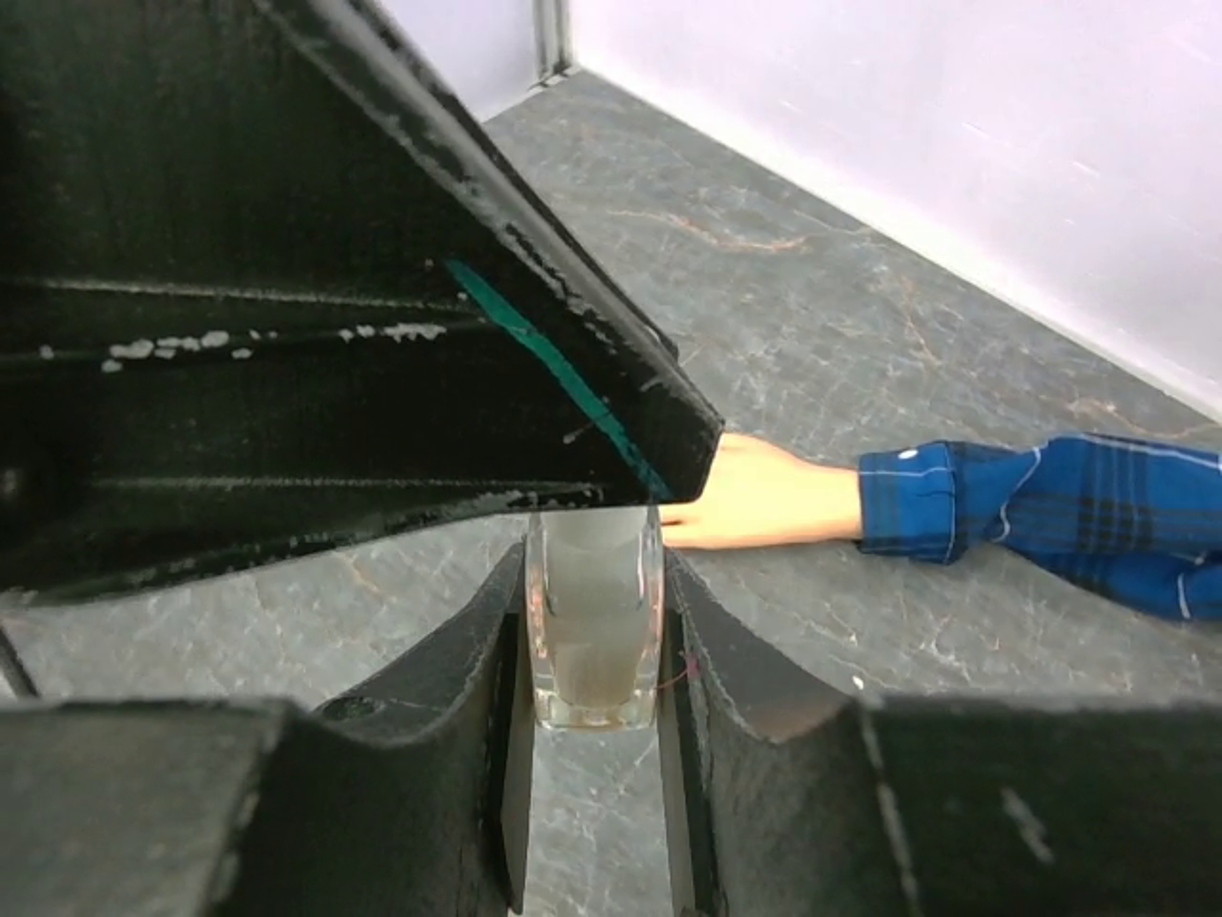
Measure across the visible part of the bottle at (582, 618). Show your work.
True size ≈ 2.0 cm
Endpoints: (527, 618), (661, 618)
Size in pixels = 661 - 527 = 134 px
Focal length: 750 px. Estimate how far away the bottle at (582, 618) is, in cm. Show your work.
Depth = focal length * true size / size in pixels = 750 * 2.0 / 134 = 11.2 cm
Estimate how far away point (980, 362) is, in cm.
57.7
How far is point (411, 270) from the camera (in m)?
0.072
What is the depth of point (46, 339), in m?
0.067
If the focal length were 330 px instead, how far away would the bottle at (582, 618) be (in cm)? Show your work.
Depth = focal length * true size / size in pixels = 330 * 2.0 / 134 = 4.9 cm
